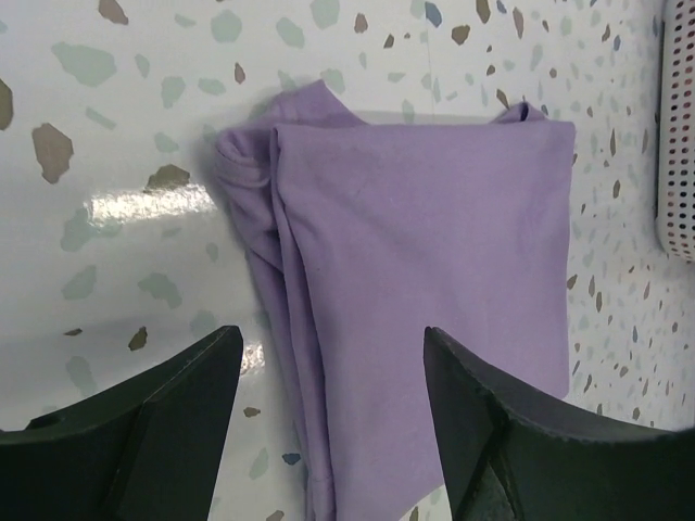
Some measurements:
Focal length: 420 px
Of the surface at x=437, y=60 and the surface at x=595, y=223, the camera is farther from the surface at x=595, y=223.
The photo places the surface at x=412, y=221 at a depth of 0.22 m.
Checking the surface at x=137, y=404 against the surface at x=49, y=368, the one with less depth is the surface at x=137, y=404.
